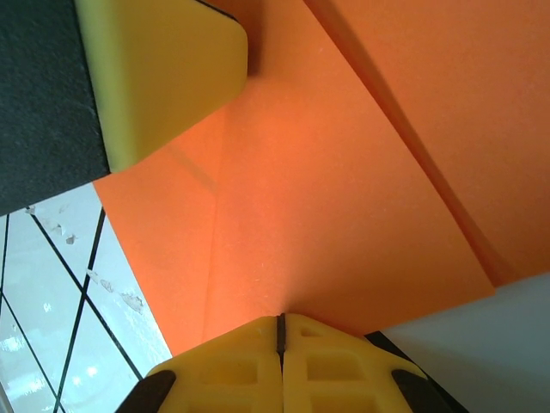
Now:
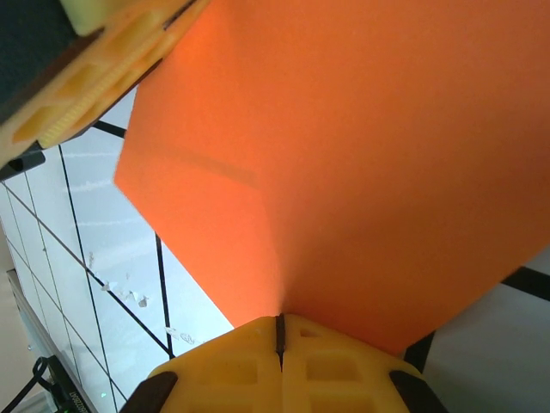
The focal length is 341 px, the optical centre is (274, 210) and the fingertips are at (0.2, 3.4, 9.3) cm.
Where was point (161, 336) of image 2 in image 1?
[79, 276]
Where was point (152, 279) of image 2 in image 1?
[88, 220]
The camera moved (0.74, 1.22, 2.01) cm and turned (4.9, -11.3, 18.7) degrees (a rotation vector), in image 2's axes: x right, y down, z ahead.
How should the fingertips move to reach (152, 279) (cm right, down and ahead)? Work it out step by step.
Same point in image 1: (88, 220)
Lens distortion: small
Without the rotation = (88, 220) rotated by (-4.9, 11.3, -18.7) degrees = (181, 292)
Disparity in x = 181 − 152 = 29 px
Pixels from centre = 181 − 274 = -93 px
Depth = (focal length × move right − pixels from centre × move ahead) / disparity = (341 × 0.74 − (-93) × 2.01) / 29 = (252.34 − (-186.93)) / 29 = 439.27 / 29 = 15.1 cm
Right of the camera = (x − centre x) × depth / focal length = (152 − 274) × 15.1 / 341 = -5.4 cm
Down from the camera = (y − centre y) × depth / focal length = (279 − 210) × 15.1 / 341 = 3.1 cm
Offset = (right, down, depth) − fingertips = (-5.4, 3.1, 15.1) − (0.2, 3.4, 9.3) = (-5.6, -0.3, 5.8) cm
Between the fingers? no
